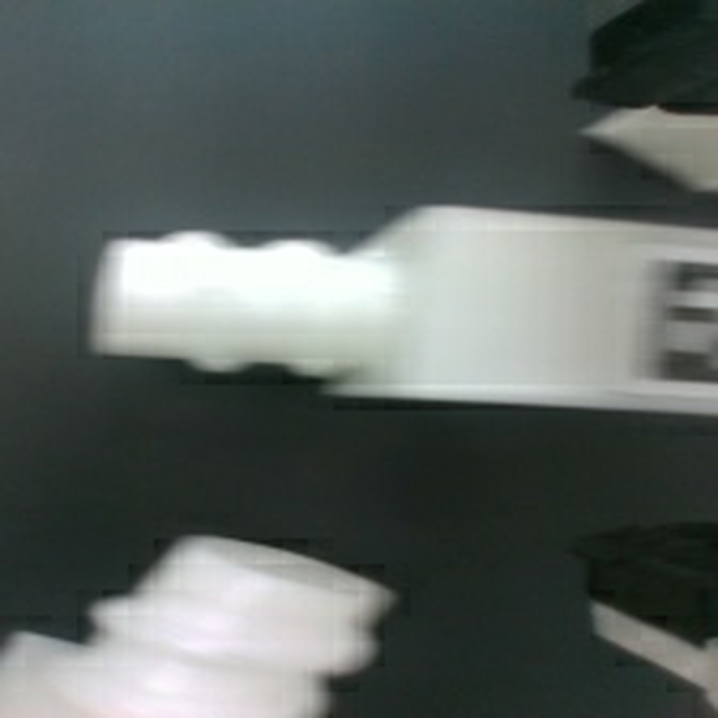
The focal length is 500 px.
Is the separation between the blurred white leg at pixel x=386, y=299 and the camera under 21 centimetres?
yes
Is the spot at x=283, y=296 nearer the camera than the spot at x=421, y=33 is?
yes
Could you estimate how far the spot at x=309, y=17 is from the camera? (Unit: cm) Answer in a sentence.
The spot at x=309, y=17 has a depth from the camera of 11.5 centimetres.
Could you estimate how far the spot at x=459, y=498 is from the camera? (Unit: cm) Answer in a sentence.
Judging by eye, the spot at x=459, y=498 is 11.1 centimetres from the camera.
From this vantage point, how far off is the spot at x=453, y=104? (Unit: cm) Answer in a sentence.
The camera depth at the spot at x=453, y=104 is 11.7 centimetres.
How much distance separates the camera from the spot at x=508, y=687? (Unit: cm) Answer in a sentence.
Measured from the camera, the spot at x=508, y=687 is 10.9 centimetres away.
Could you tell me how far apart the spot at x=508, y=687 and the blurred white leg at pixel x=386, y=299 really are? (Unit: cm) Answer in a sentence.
The real-world distance between the spot at x=508, y=687 and the blurred white leg at pixel x=386, y=299 is approximately 8.6 centimetres.
